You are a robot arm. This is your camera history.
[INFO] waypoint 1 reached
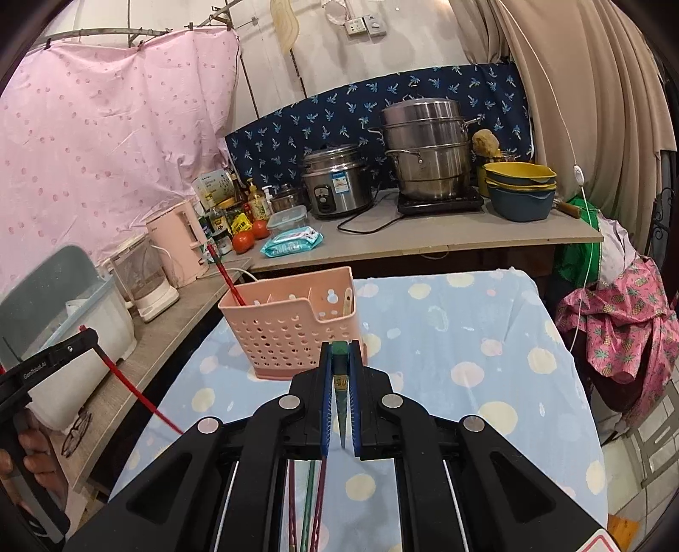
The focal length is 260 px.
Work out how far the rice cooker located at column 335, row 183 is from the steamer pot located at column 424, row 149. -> 13.5 inches
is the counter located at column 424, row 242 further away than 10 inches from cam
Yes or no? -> yes
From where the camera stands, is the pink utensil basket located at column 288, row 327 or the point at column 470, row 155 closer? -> the pink utensil basket located at column 288, row 327
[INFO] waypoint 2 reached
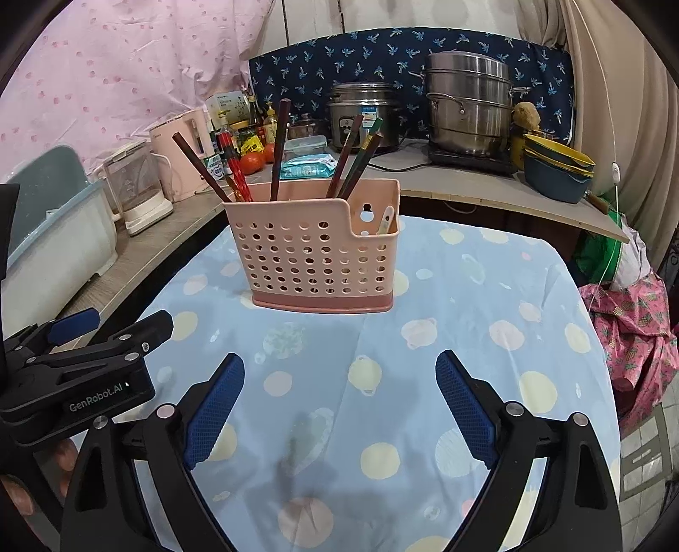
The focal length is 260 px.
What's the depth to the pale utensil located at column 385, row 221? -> 11.7 inches
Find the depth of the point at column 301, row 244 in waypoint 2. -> 10.5 inches
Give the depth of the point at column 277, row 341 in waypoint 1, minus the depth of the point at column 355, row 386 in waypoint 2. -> 4.3 inches
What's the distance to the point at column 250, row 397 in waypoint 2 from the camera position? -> 9.6 inches
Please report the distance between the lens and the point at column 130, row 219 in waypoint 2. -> 19.9 inches
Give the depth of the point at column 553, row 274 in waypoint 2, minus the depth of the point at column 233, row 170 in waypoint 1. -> -37.5 inches
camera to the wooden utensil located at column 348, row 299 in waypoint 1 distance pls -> 14.9 inches
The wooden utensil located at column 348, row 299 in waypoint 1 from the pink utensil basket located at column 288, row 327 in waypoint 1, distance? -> 3.7 inches
